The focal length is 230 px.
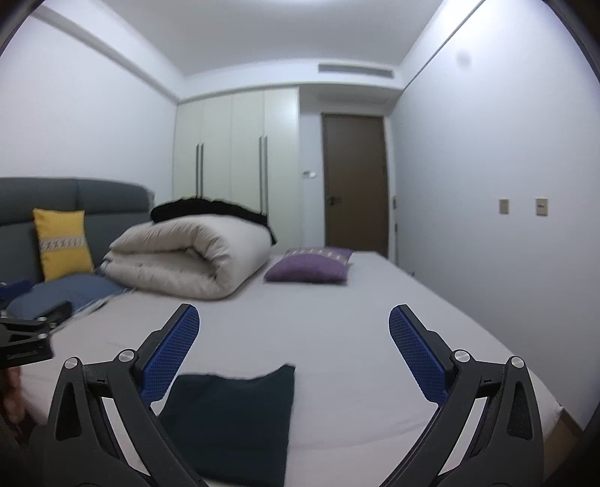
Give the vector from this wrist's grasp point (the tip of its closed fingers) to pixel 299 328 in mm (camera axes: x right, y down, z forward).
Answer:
(6, 245, 608)

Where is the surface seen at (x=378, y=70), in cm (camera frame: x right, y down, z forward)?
(103.7, -220.0, 221.3)

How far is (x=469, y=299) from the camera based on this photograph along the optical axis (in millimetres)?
1319

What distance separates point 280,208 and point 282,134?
895 millimetres

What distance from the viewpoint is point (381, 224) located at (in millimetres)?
3163

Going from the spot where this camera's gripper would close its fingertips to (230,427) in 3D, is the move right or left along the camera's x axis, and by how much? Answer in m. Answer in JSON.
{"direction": "left", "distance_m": 0.119}

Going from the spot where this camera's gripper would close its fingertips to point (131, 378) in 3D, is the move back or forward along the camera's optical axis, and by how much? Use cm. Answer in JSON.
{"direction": "back", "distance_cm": 7.4}

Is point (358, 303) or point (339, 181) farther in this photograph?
point (339, 181)

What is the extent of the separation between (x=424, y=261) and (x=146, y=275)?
2362 millimetres

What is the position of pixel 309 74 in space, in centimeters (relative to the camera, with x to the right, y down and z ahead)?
(15.1, -209.4, 231.0)

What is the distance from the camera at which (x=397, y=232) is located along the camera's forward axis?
2985 millimetres

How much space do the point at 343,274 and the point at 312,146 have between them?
94.40 inches

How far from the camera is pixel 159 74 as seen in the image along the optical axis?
1.749 meters

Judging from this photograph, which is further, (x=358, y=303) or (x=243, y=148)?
(x=243, y=148)

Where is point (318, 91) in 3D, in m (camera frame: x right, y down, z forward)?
(0.274, -1.962, 2.530)

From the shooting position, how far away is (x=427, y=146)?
1.898 metres

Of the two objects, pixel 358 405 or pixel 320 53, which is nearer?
pixel 358 405

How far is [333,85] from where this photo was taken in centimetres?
235.4

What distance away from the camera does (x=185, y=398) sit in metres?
0.367

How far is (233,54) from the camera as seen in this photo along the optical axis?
2.117 m

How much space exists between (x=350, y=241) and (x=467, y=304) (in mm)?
2049

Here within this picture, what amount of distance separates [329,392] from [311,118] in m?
3.301

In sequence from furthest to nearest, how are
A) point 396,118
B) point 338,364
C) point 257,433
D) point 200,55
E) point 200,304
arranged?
point 396,118 → point 200,55 → point 200,304 → point 338,364 → point 257,433

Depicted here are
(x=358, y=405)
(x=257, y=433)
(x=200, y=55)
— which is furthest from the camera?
(x=200, y=55)

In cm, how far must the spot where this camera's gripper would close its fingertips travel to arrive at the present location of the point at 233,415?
37.5

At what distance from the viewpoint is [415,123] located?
2091mm

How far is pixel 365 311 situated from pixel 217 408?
64.6 cm
